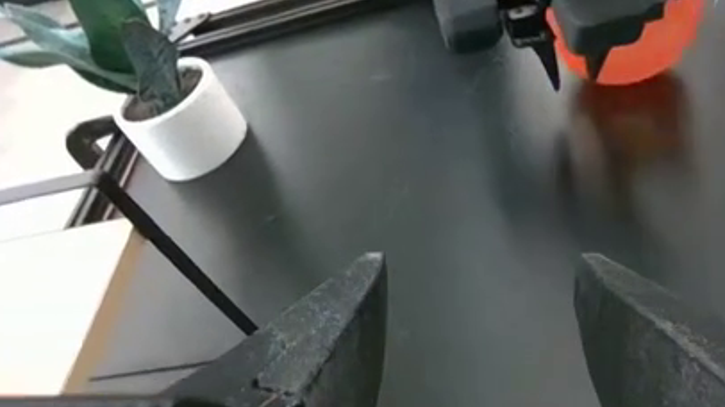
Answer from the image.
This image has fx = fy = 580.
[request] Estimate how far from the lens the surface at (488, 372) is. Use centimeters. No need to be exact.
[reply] about 35 cm
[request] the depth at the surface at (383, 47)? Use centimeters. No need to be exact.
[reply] about 62 cm
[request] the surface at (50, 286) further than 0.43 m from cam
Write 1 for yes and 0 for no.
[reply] 0
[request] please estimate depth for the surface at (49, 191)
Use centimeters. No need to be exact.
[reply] about 30 cm
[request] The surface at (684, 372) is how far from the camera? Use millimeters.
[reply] about 66 mm
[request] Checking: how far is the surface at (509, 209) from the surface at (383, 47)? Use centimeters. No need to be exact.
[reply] about 28 cm
